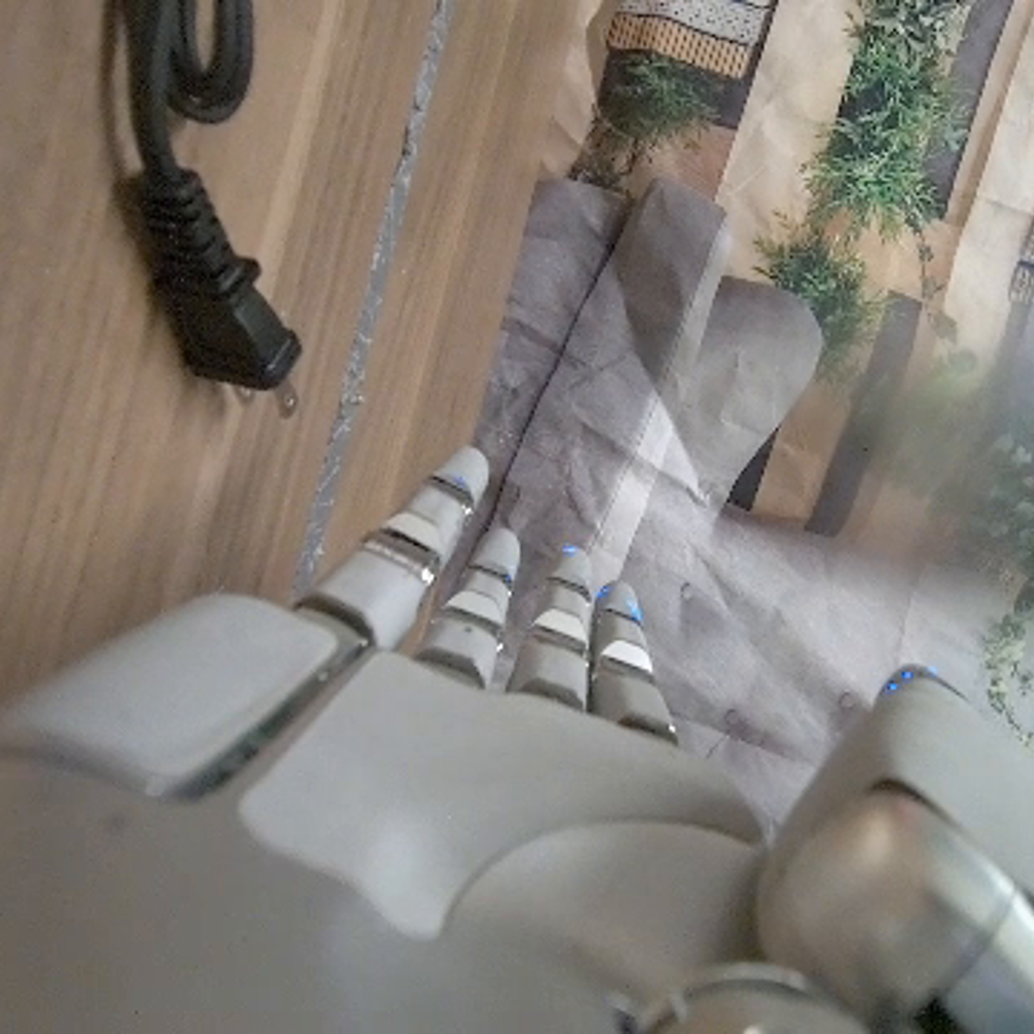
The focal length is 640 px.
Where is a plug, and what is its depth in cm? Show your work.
Position in the image: (236, 340)
Opposite edges: (164, 306), (250, 259)
Span in pixels = √((250 - 164)² + (306 - 259)²) = 98 px
Physical span ≈ 2.3 cm
Distance = focal length × physical span / span in pixels = 640 × 2.3 / 98 = 15.0 cm
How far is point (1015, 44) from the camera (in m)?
0.538
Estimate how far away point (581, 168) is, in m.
0.537
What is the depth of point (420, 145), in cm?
28.0
